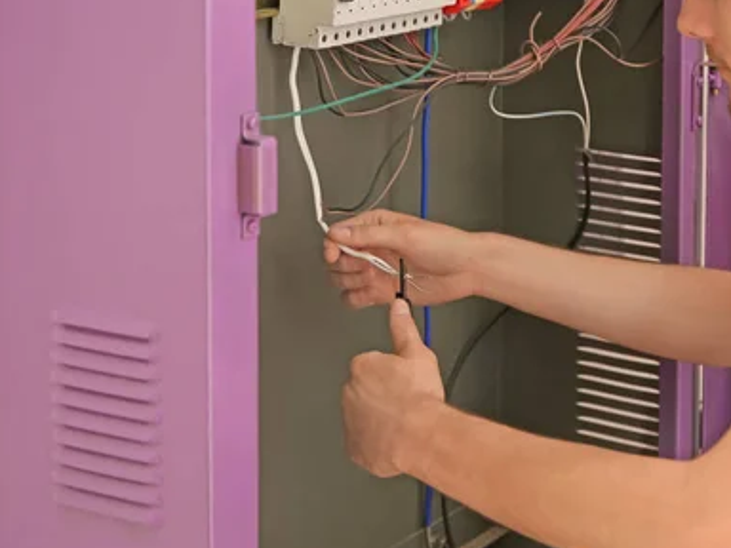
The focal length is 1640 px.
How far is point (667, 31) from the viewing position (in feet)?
7.34

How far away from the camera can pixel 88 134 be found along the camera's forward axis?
60.1 inches

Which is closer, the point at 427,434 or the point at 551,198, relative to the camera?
the point at 427,434

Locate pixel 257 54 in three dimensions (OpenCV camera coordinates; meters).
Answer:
(-0.13, -0.26, 1.95)

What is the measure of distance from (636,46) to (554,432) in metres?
0.62

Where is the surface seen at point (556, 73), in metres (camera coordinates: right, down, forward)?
(0.29, -0.30, 2.47)

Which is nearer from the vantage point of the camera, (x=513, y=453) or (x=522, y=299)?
(x=513, y=453)

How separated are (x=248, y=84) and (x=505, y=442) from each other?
0.41 metres

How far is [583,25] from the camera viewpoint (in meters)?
2.35

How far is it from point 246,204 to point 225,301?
0.29ft

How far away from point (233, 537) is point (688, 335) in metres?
0.69

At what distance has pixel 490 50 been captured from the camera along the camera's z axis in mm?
2460

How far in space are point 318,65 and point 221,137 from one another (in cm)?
64

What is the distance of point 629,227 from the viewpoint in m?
2.41

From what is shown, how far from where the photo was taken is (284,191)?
2.06 meters

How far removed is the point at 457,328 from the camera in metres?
2.50

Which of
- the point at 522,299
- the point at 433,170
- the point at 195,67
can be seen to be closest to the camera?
the point at 195,67

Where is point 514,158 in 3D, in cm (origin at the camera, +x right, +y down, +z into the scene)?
(23, -18, 254)

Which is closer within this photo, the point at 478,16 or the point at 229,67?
the point at 229,67

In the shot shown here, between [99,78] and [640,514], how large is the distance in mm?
624

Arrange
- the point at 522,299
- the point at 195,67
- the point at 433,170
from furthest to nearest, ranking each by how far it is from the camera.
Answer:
1. the point at 433,170
2. the point at 522,299
3. the point at 195,67

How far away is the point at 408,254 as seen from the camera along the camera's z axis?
190cm

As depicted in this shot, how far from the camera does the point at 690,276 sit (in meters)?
1.98
